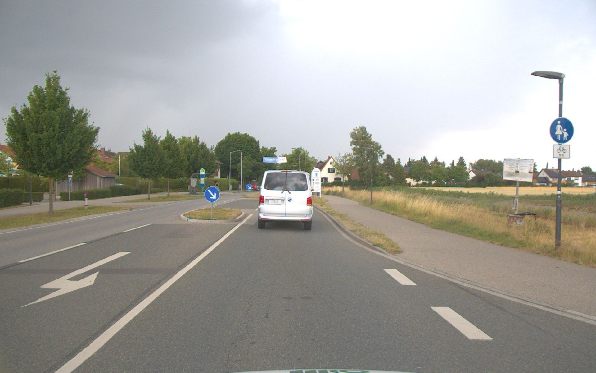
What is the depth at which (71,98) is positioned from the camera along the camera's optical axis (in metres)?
28.2

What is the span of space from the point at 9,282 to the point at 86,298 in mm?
2016

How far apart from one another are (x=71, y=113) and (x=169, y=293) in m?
24.2

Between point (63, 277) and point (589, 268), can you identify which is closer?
point (63, 277)

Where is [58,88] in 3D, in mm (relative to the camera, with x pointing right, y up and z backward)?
(-13564, 5008, -27822)

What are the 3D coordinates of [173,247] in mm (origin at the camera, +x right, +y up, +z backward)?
(-2984, -1420, -11610)

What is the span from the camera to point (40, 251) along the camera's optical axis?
11.2 m

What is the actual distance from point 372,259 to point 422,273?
175 cm

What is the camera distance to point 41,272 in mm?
8532

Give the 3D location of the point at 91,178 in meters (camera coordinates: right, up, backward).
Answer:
(-23.11, 0.55, -54.78)

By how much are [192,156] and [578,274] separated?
57264mm

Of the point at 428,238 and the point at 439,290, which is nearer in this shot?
the point at 439,290

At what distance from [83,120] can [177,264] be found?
20.7 m

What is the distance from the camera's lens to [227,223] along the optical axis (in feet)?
63.6

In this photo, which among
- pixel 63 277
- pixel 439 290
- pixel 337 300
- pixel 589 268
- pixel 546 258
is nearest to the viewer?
pixel 337 300

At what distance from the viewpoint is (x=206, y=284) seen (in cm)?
752

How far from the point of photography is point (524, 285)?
815 centimetres

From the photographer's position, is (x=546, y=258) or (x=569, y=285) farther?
(x=546, y=258)

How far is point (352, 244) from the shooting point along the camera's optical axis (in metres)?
13.4

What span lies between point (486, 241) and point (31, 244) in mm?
12177

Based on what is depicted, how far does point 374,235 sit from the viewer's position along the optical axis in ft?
47.2

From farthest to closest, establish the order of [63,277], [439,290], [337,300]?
[63,277] → [439,290] → [337,300]

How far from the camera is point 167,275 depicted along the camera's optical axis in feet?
26.8
